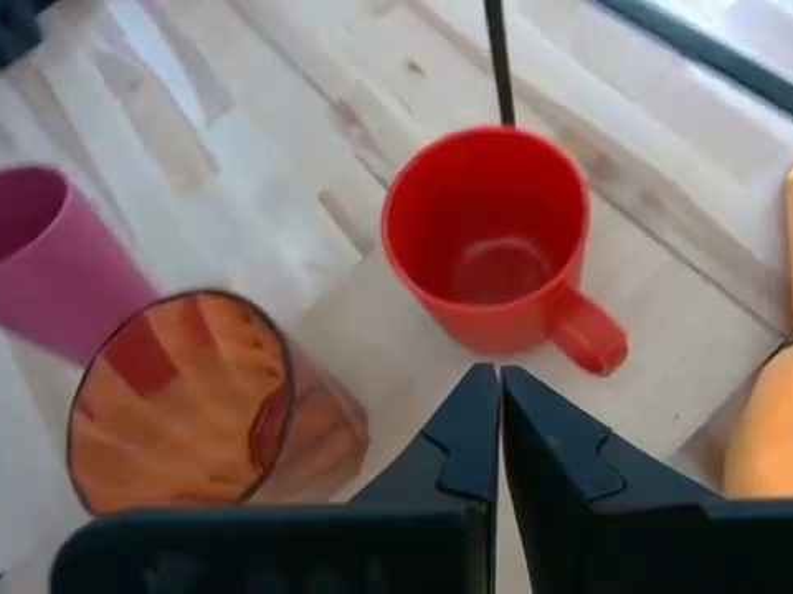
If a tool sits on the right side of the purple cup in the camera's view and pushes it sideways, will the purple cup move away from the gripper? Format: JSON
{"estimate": "yes"}
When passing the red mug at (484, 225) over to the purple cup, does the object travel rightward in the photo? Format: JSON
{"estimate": "no"}
